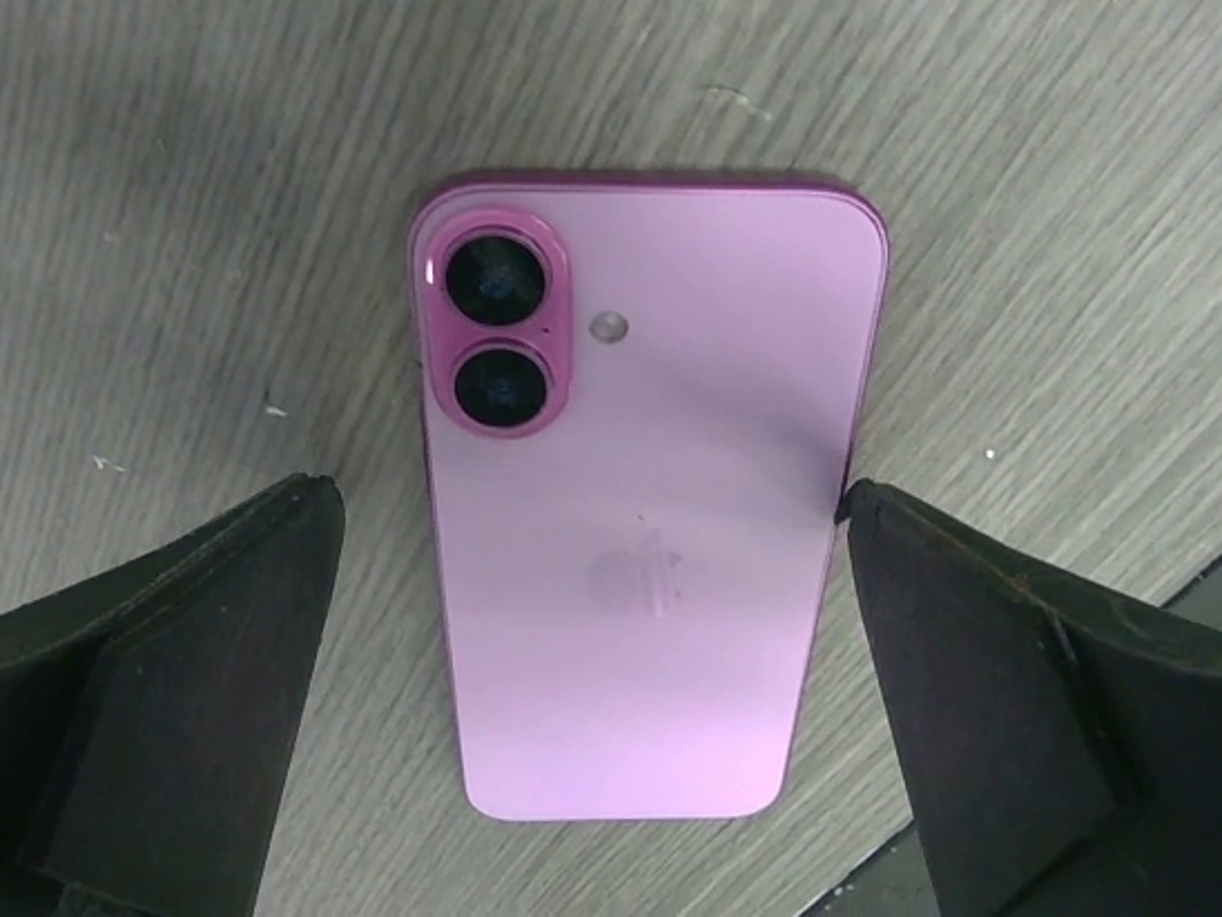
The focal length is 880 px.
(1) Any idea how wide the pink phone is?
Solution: 70mm
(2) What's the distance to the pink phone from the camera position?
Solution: 137mm
